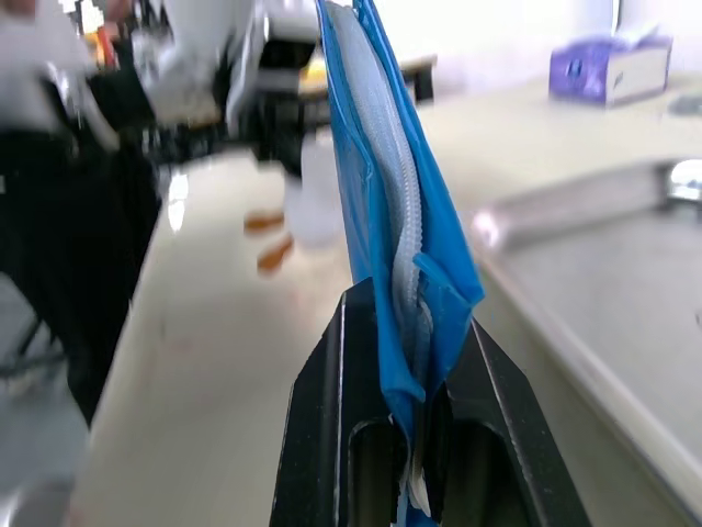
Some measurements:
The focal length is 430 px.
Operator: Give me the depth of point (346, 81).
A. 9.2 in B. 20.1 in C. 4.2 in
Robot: C.
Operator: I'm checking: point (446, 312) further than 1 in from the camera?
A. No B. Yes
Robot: B.
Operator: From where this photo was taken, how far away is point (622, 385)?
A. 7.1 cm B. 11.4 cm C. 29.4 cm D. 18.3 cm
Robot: D.
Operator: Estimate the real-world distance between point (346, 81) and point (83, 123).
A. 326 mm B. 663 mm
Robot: A.
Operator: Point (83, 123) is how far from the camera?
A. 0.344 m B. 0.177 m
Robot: A.
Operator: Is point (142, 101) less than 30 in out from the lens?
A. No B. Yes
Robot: B.
